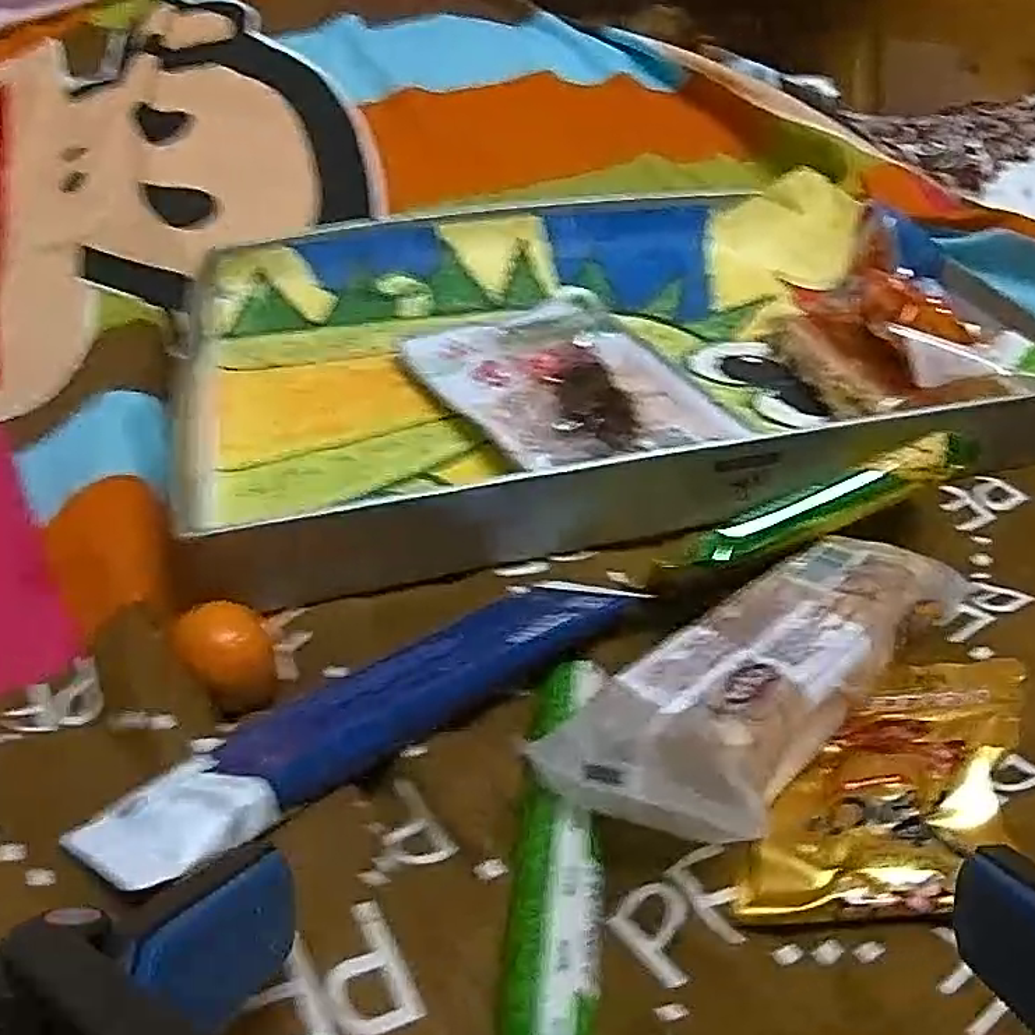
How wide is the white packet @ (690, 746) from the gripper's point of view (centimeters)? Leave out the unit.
4.2
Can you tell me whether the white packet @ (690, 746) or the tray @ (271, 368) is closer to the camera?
white packet
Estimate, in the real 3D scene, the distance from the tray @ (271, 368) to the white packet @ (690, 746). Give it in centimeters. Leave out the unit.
31.1
